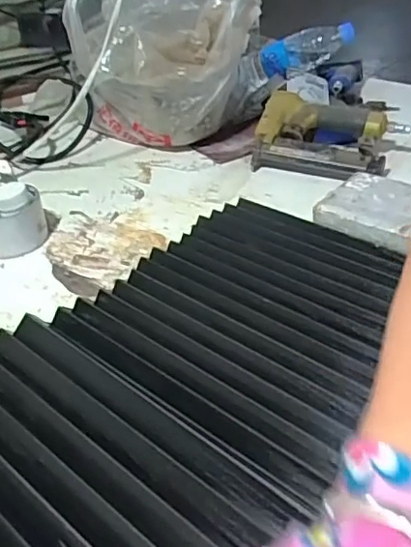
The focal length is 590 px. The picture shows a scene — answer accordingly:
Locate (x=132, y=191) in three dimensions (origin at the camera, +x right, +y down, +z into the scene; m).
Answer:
(-0.103, -0.115, 0.819)

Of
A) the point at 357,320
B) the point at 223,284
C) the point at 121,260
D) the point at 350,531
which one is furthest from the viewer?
the point at 121,260

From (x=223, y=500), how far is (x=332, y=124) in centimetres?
63.2

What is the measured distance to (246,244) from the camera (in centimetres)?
60.1

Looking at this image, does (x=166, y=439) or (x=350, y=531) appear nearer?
(x=350, y=531)

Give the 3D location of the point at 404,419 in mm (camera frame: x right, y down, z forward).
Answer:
(87, 64, 265)

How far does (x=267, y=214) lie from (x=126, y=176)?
0.29 m

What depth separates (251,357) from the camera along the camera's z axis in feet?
1.57

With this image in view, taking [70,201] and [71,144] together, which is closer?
[70,201]

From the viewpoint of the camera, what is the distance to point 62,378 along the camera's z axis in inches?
17.81

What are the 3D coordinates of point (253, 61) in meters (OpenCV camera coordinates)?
(0.091, -0.400, 1.087)

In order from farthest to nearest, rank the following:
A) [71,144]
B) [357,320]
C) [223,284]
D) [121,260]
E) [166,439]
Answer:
[71,144] → [121,260] → [223,284] → [357,320] → [166,439]

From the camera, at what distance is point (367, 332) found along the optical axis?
0.48m

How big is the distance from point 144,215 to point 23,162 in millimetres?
264

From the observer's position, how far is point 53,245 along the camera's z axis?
720 millimetres

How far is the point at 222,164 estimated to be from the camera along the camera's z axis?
0.86 meters

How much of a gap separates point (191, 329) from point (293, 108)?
0.47 metres

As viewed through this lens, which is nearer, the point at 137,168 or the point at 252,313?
the point at 252,313

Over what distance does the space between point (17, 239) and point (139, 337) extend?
270mm

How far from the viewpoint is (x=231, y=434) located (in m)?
0.41

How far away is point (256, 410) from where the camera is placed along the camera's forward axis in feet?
1.42

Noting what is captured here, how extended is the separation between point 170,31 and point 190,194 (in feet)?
0.81

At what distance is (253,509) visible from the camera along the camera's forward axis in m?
0.36
